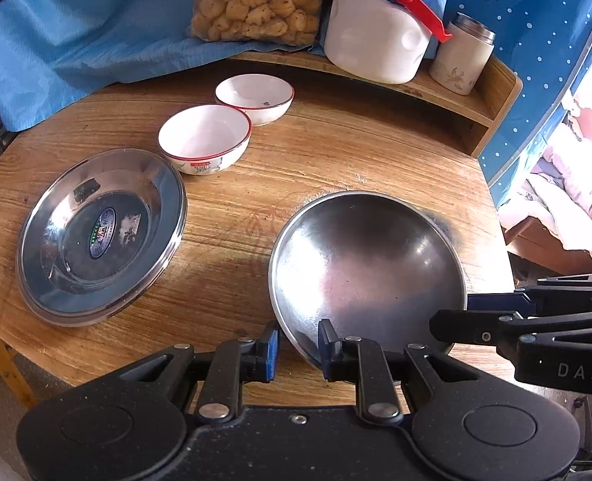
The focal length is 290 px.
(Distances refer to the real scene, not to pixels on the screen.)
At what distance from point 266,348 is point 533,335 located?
112 mm

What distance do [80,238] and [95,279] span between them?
0.05 meters

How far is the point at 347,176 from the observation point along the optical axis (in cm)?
27.8

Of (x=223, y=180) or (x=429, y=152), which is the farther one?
(x=429, y=152)

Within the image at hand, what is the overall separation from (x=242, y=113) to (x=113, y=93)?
0.857 feet

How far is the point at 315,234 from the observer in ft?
0.58

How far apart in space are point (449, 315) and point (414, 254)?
0.05m

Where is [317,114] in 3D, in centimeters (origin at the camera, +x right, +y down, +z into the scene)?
(2.6, -15.6, 33.3)

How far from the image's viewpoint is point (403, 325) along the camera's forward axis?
0.530 ft

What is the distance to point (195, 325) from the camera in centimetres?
18.4

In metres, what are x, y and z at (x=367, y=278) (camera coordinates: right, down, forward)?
(0.046, 0.024, 0.180)

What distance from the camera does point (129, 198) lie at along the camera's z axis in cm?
22.1

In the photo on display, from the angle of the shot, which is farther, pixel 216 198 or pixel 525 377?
pixel 216 198

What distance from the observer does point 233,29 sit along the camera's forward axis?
0.27m

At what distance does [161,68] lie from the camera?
294 millimetres

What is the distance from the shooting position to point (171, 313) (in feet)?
0.61

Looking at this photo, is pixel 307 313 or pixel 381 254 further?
pixel 381 254

